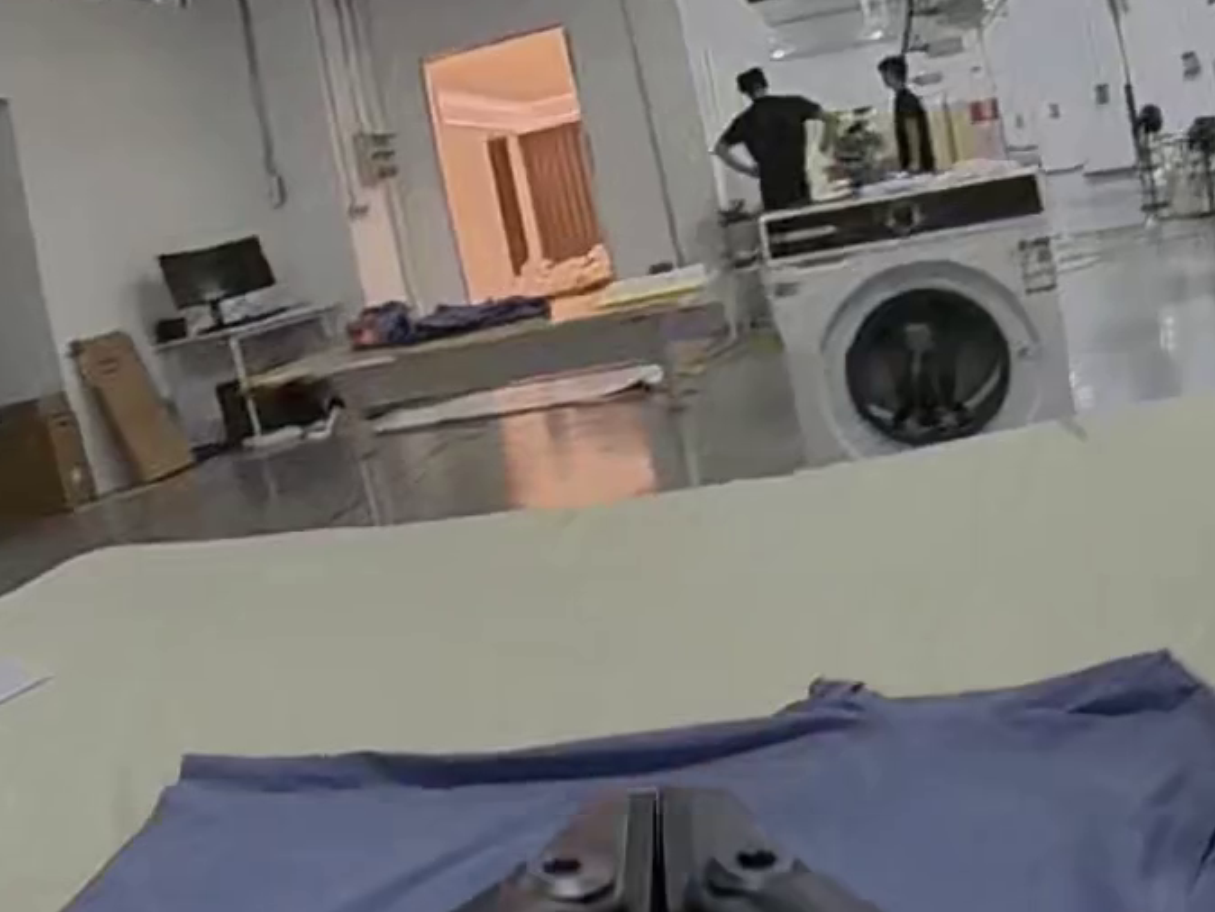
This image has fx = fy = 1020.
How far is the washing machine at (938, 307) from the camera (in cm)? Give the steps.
Real span ≈ 58.7 cm
Edges: (782, 339), (1056, 284)
Span in the image = √((1056 - 782)² + (339 - 284)²) = 279 px
Depth = focal length × real span / span in the image = 1020 × 58.7 / 279 = 214.6 cm
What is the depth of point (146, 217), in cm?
588.6
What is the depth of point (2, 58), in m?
4.884
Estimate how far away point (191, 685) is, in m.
0.830
